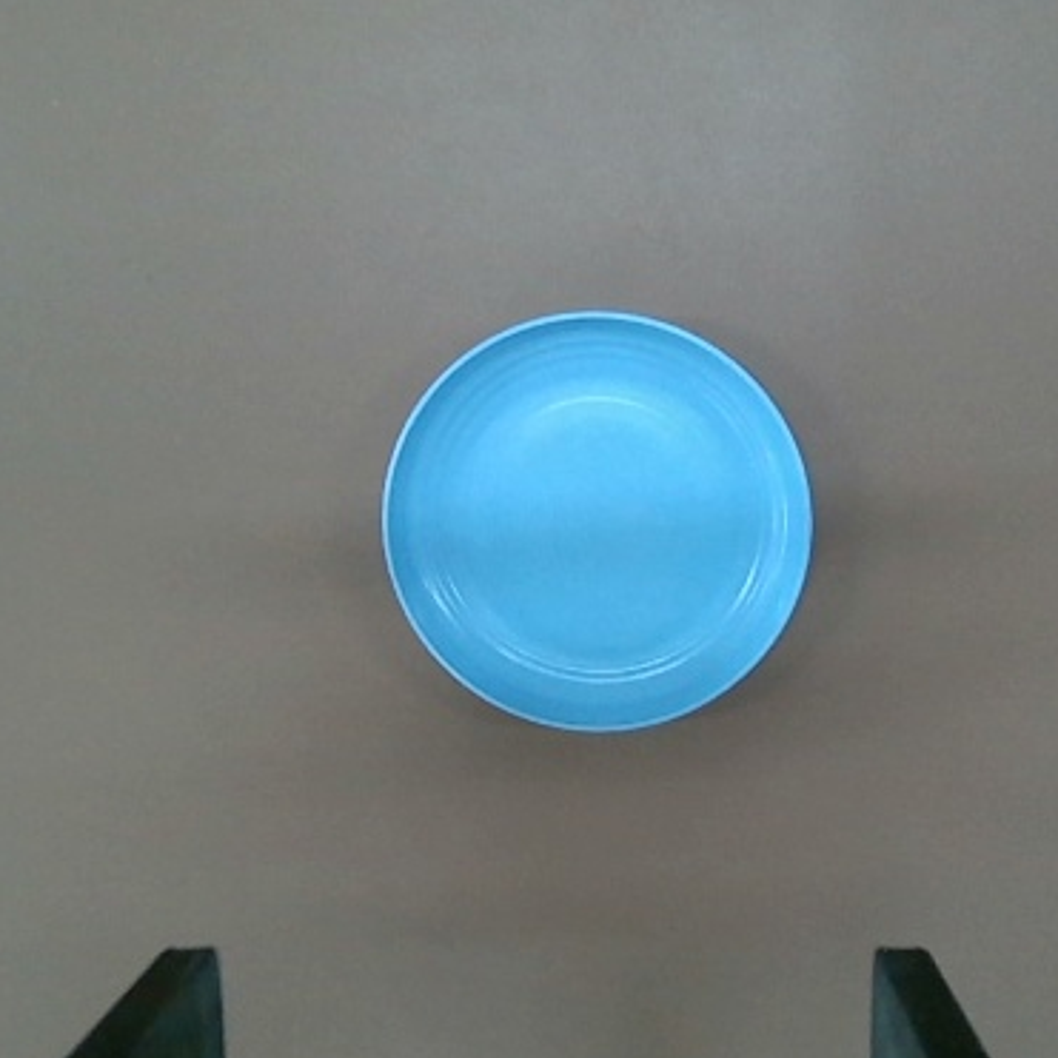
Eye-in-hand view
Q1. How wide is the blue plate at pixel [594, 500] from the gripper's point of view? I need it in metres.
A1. 0.196 meters.

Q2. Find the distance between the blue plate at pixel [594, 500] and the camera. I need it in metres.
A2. 0.521 meters.

